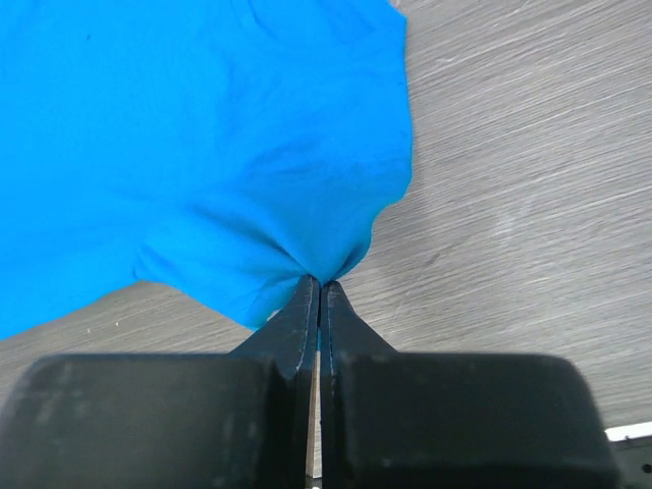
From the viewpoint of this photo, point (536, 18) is 288 mm away.
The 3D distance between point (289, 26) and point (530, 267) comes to 257 mm.
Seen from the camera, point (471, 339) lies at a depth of 300 mm.
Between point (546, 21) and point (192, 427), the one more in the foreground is point (192, 427).
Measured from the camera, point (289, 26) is 307 mm away.
